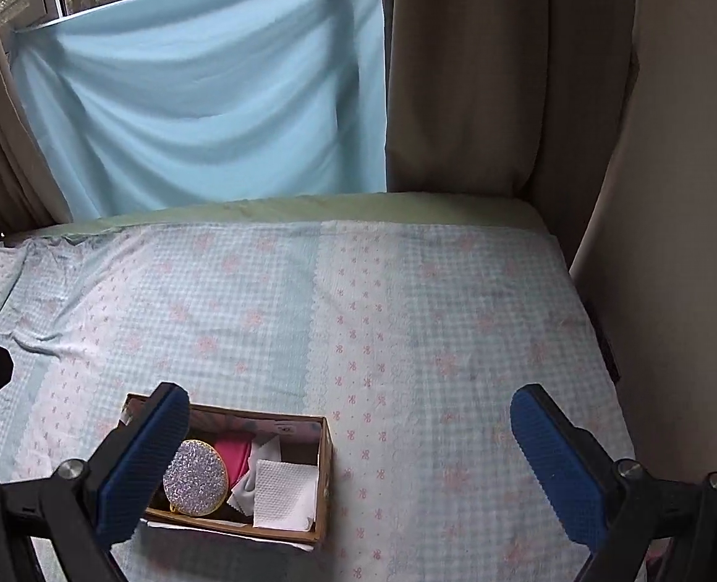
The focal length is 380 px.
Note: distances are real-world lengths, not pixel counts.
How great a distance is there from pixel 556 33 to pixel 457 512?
918 mm

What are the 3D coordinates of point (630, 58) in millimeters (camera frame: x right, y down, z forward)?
(596, -497, 546)

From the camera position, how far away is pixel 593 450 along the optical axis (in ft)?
0.25

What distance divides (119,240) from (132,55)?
559mm

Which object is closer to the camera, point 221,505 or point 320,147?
point 221,505

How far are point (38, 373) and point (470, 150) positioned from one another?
3.740 ft

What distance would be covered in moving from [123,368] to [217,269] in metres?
0.30

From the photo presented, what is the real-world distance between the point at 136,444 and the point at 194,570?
0.52 m

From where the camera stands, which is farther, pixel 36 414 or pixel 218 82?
pixel 218 82

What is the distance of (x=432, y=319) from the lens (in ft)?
2.23

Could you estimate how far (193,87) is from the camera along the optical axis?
90.9cm

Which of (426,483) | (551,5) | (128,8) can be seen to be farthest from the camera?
(128,8)

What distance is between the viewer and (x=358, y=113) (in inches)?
39.32

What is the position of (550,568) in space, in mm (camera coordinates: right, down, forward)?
(270, 388, 373)

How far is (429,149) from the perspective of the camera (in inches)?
33.57

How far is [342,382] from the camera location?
24.09 inches

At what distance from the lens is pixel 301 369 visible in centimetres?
63.3

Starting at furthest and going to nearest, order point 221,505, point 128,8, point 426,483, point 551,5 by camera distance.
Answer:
point 128,8 → point 551,5 → point 426,483 → point 221,505

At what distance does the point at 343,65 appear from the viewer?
88.9 cm

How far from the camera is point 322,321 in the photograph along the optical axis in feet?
2.27

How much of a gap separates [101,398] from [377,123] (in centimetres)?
98.8

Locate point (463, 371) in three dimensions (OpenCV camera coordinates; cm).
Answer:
(17.5, 13.4, 60.8)
